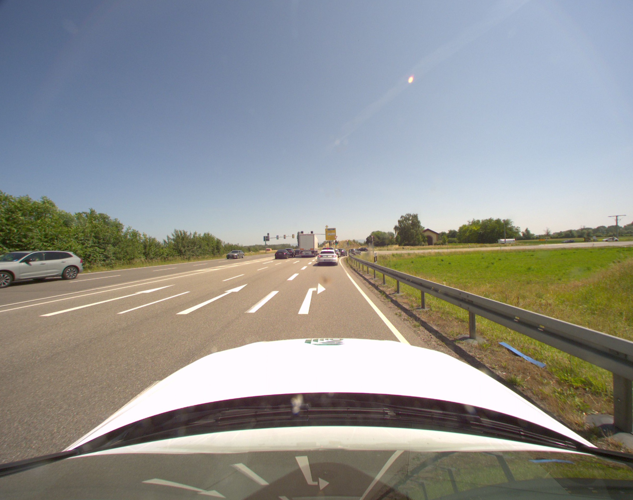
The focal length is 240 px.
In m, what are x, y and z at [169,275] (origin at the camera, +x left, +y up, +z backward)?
(9.71, -1.68, -15.18)

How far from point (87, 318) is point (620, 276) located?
20190 mm

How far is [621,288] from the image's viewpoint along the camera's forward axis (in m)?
9.77

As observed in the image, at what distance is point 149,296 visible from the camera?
798 cm

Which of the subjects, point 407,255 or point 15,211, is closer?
point 15,211

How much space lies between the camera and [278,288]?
9075 mm

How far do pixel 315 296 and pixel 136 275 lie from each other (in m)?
14.3

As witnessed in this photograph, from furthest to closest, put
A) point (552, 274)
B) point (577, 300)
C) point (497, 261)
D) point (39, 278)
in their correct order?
point (497, 261), point (552, 274), point (39, 278), point (577, 300)

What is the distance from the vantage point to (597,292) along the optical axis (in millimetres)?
9984

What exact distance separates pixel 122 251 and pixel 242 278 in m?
21.0

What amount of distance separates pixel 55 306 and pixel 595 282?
21.5m

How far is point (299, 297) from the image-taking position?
737 centimetres

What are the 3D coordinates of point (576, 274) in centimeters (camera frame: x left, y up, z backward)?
(-2451, -244, -2270)

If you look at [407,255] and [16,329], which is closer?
[16,329]

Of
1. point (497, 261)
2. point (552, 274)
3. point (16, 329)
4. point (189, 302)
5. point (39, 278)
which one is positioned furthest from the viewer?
point (497, 261)

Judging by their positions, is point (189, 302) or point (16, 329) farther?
point (189, 302)

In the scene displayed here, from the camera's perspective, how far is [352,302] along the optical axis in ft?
22.1

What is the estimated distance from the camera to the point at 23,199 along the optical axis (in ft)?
54.9

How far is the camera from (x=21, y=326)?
4.97 metres

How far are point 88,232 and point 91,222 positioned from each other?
514cm

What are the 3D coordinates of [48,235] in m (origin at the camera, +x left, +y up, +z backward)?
(20.40, 0.93, -17.76)

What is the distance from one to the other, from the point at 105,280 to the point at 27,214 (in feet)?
37.2

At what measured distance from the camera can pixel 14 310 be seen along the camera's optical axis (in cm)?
640
